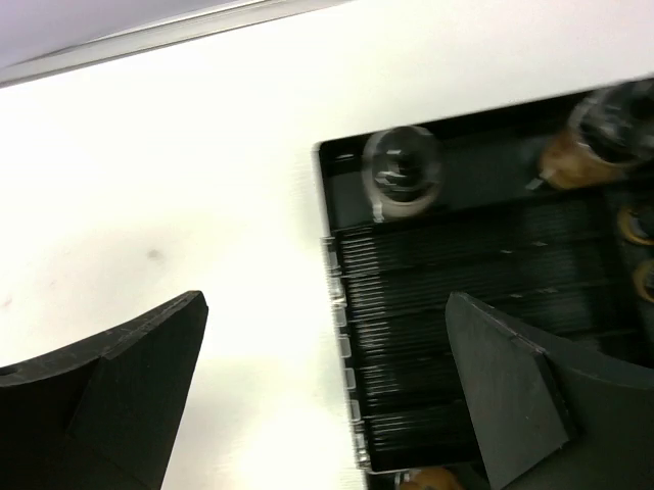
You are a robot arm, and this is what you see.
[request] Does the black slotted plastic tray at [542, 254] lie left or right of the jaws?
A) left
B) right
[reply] B
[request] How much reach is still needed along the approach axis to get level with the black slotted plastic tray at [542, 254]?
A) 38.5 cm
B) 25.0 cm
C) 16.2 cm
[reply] C
